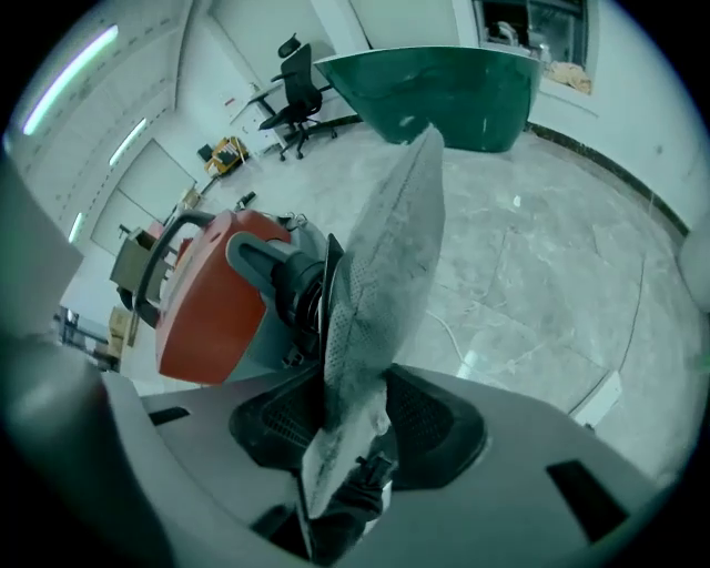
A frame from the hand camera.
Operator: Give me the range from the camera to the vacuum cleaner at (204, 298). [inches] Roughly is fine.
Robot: It's roughly 4 inches from the lens.
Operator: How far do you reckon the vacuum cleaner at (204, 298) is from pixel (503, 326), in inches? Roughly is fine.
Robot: Around 23 inches, point to point.
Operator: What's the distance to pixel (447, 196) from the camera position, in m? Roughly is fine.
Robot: I'd say 0.58 metres.
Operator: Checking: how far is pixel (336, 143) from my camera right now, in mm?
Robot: Its depth is about 1204 millimetres.
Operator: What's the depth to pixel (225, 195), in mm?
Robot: Roughly 1979 millimetres from the viewpoint.
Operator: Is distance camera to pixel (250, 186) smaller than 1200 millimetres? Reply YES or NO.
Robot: NO
